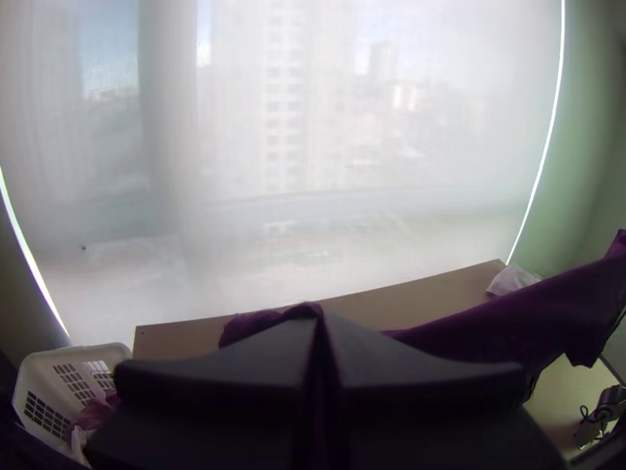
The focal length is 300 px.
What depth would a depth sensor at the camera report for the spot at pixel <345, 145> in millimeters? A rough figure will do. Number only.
777
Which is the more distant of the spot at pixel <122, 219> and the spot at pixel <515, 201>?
spot at pixel <515, 201>
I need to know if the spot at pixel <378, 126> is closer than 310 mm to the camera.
no
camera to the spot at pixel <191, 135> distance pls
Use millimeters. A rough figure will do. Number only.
653
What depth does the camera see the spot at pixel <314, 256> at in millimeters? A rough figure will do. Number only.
915
